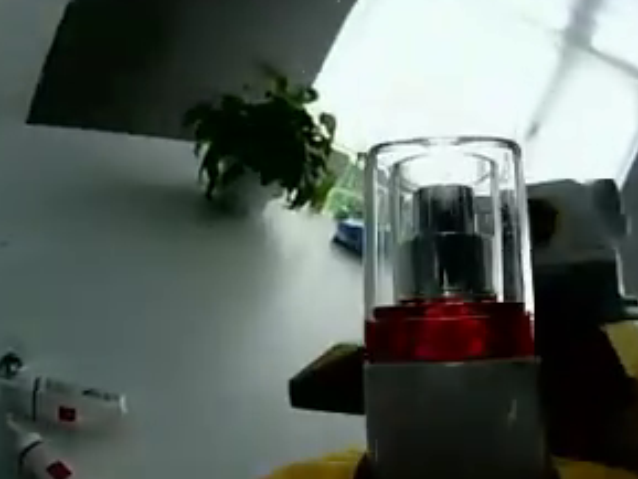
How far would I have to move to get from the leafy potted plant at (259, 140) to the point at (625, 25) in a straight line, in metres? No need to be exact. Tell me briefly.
They're about 2.2 m apart.

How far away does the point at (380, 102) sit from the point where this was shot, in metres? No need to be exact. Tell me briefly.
Around 2.5 m.

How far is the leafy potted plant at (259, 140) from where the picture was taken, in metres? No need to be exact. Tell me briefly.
Close to 1.0 m.

